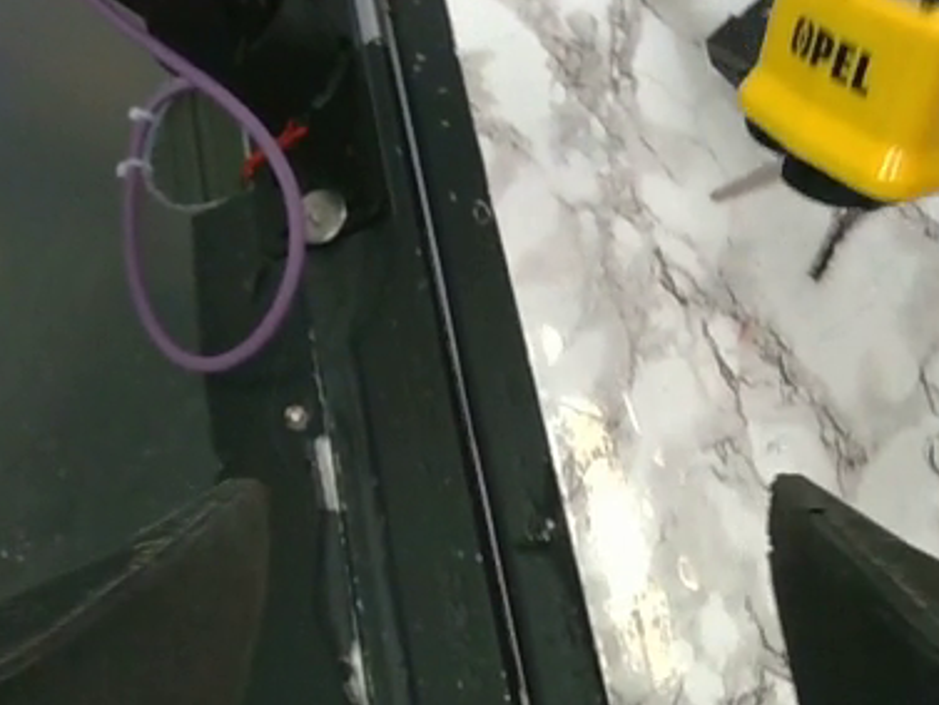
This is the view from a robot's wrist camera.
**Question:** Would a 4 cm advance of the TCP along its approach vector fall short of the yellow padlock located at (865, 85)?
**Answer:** yes

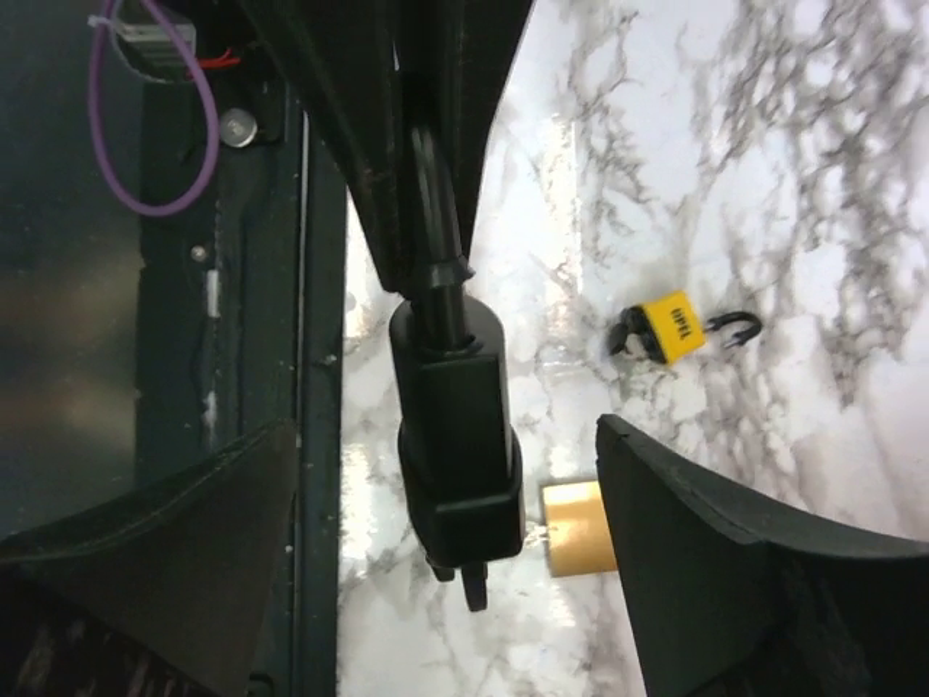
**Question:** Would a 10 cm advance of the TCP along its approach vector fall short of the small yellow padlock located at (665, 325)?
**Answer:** yes

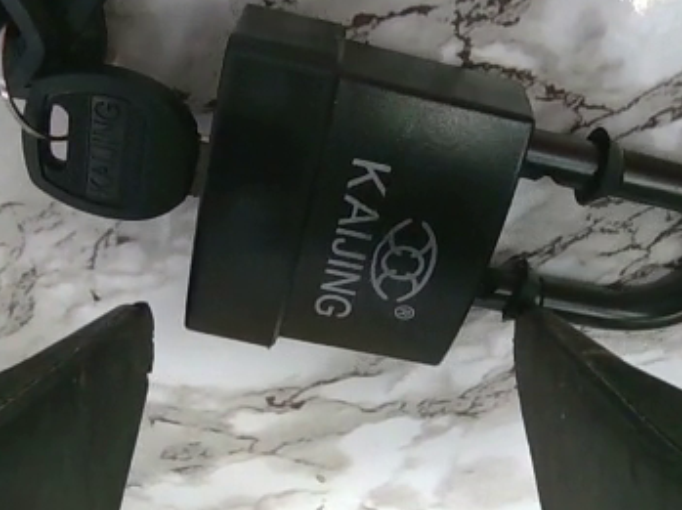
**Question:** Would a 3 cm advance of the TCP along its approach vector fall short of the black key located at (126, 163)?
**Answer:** no

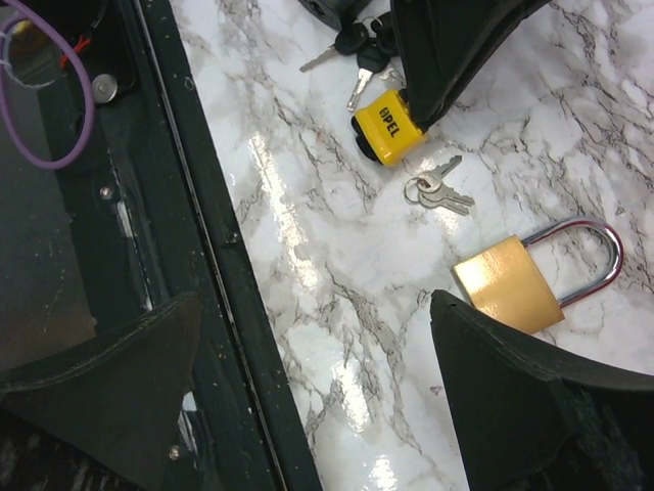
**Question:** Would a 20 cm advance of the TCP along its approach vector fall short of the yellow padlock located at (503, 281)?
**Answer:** no

